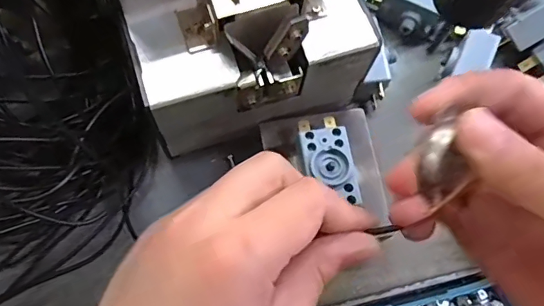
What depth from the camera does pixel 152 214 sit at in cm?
28.3

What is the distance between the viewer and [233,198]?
17.1cm

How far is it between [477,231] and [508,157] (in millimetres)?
58

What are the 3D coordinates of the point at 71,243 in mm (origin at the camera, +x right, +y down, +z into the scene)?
(-127, 57, 277)

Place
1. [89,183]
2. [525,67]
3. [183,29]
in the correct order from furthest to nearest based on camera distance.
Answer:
[525,67] > [89,183] > [183,29]

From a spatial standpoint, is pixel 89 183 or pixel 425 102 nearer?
pixel 425 102

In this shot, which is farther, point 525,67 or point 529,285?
point 525,67

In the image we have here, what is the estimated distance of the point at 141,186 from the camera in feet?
0.960

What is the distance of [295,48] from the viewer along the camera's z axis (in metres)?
0.238

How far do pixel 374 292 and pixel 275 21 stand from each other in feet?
0.566

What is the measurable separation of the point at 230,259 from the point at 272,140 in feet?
0.464

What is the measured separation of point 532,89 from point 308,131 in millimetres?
114

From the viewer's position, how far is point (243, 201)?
6.79 inches

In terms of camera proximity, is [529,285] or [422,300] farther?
[422,300]

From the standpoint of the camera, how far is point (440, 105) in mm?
171

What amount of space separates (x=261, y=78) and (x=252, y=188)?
0.084 m

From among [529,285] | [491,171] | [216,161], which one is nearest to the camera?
[491,171]

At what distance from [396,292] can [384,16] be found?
7.33 inches

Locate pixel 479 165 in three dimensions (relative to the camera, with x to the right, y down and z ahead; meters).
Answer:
(0.071, 0.005, 0.168)

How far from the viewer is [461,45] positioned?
315mm

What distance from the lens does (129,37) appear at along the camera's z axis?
0.782 ft

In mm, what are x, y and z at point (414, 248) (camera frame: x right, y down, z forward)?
(86, 58, 291)

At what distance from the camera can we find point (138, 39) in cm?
23.8
